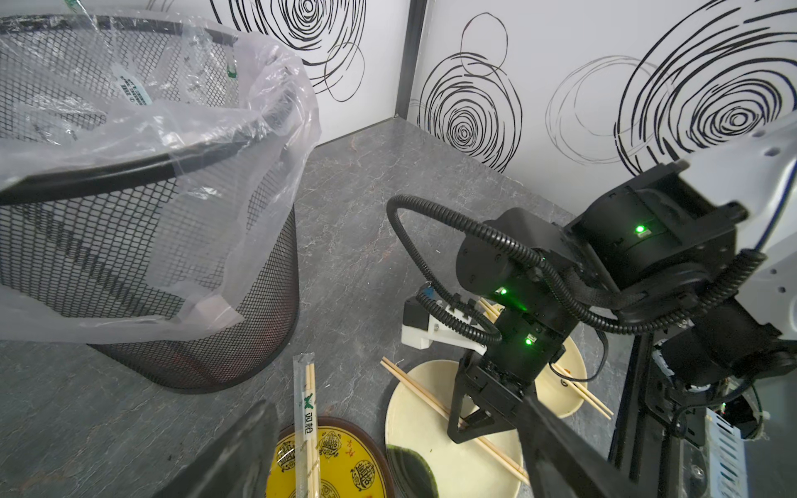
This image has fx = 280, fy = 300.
* **fingertip aim correction toward the yellow plate at (x=345, y=468):** left by 2 in, down by 9 in
* **fingertip aim correction toward the bin at (x=86, y=267):** left by 6 in, up by 1 in
